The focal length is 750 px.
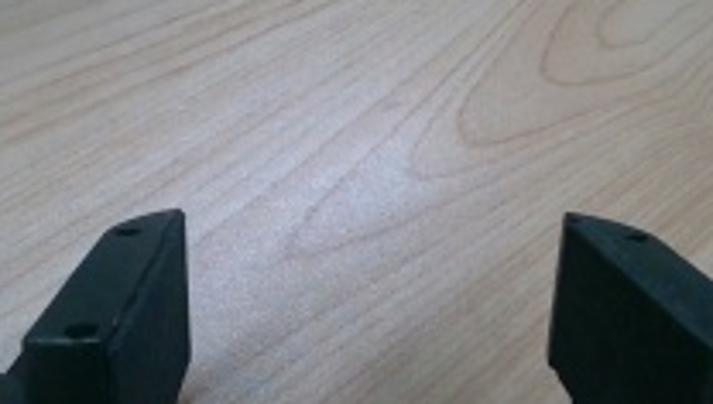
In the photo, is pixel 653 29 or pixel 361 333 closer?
pixel 361 333

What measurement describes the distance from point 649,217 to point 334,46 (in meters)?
0.073

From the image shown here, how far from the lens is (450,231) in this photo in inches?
5.46

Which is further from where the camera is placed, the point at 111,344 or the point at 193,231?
the point at 193,231

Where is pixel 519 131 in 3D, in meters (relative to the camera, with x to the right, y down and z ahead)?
(0.033, -0.014, 0.157)

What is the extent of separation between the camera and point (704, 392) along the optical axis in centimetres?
7.0

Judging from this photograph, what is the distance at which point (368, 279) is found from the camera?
0.129 m

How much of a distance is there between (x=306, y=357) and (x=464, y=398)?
0.026 meters

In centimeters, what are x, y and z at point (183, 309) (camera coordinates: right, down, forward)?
(-2.2, 1.4, 9.3)

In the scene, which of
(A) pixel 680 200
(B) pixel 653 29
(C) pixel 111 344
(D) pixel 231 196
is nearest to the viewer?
(C) pixel 111 344

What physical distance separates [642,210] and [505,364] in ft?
0.158

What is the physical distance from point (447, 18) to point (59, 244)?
0.330 feet

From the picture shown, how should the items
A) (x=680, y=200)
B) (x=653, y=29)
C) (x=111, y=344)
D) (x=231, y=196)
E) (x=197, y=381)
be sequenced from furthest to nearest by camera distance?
(x=653, y=29), (x=680, y=200), (x=231, y=196), (x=197, y=381), (x=111, y=344)

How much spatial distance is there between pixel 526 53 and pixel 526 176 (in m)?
0.036

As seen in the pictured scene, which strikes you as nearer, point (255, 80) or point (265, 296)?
point (265, 296)

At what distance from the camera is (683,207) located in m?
0.154

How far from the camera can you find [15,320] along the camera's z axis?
11.2cm

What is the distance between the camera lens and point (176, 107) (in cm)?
14.3

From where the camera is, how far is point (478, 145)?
0.153 meters

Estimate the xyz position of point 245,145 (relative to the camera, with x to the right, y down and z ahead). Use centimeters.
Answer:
(-2.1, -1.1, 14.1)

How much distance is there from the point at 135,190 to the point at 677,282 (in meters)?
0.089

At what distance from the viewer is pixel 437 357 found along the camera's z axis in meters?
0.123

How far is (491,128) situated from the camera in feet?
0.512
